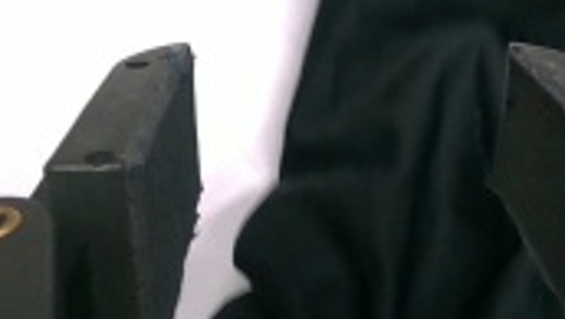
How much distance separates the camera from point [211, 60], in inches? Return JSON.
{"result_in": 7.2}
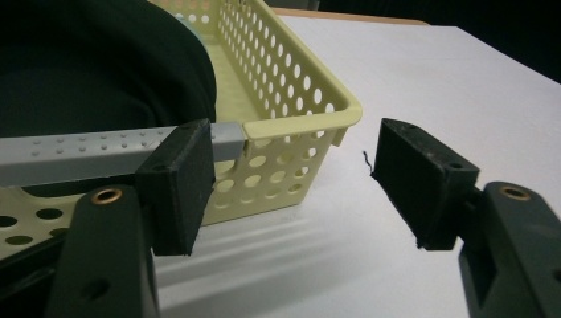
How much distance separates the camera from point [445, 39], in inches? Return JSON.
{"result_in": 23.3}
